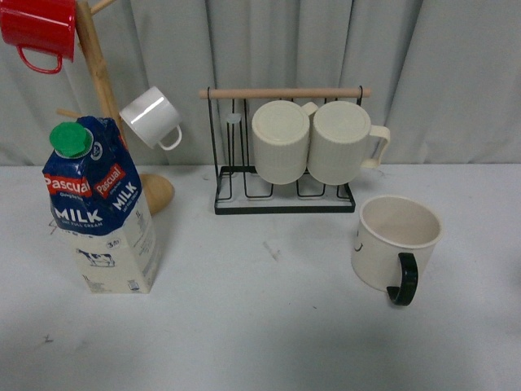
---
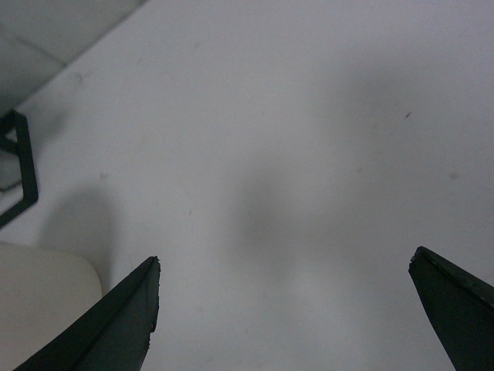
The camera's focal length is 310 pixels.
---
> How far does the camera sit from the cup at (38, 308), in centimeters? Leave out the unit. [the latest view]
18.1
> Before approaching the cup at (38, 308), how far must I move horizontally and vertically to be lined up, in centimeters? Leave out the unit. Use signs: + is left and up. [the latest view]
[+13.3, -8.3]
